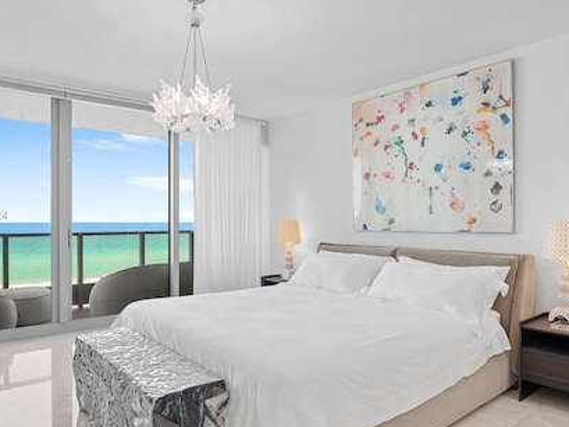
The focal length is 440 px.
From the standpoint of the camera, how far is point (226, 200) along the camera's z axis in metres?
5.56

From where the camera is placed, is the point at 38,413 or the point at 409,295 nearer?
the point at 38,413

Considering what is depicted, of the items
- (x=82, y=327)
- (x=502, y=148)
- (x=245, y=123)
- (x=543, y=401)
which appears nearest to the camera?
(x=543, y=401)

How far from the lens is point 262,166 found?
5.97 metres

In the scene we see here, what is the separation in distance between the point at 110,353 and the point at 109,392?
24cm

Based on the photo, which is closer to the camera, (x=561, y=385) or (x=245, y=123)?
(x=561, y=385)

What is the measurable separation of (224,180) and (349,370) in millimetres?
3846

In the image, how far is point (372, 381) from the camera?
6.79 ft

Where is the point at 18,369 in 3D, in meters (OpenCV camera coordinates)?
(-2.14, 1.25, 3.48)

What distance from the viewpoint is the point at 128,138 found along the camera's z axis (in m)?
5.01

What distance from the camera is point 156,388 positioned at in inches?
76.4

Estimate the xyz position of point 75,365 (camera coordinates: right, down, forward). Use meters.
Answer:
(-1.32, 0.96, 2.75)

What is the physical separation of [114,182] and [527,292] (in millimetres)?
4133

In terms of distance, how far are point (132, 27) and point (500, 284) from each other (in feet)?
10.3

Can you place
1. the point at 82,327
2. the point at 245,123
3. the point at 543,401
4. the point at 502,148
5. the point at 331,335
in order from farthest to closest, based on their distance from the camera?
the point at 245,123 > the point at 82,327 > the point at 502,148 > the point at 543,401 > the point at 331,335

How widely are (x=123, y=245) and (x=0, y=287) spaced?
4.05 ft

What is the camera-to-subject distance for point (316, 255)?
4440 millimetres

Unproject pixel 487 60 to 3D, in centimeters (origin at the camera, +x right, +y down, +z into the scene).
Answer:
(167, -126, 367)

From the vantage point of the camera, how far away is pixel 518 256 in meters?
3.29

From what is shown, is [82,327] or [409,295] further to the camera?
[82,327]

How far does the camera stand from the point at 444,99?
391 cm

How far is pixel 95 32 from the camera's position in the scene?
3150 millimetres

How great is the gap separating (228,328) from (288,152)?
349cm
